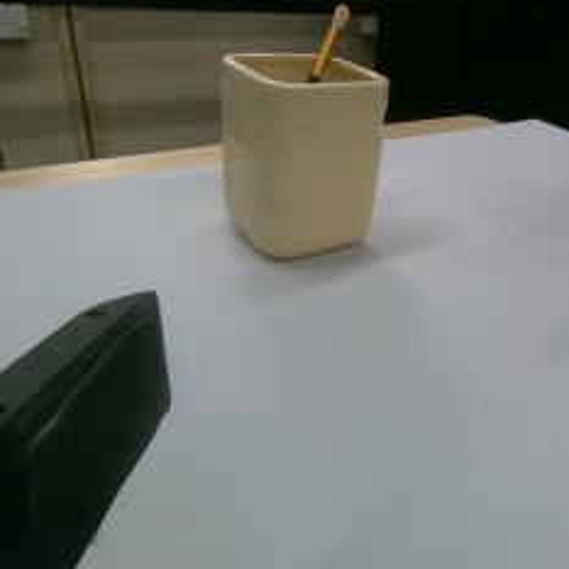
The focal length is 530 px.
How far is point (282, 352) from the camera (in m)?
0.258
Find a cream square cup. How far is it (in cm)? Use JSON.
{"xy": [301, 128], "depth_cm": 28.1}
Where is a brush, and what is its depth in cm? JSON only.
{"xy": [340, 13], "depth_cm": 34.2}
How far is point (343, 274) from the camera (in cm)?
32.5
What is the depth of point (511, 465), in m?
0.215
